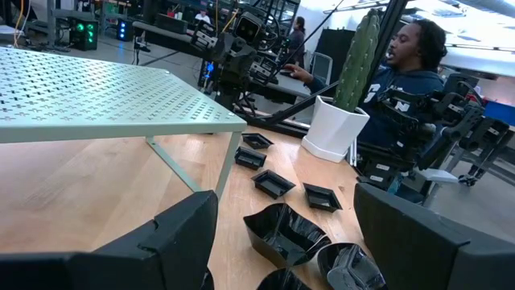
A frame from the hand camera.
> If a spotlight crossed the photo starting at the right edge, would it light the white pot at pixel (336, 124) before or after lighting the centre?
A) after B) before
B)
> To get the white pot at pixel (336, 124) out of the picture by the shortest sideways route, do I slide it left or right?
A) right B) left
A)
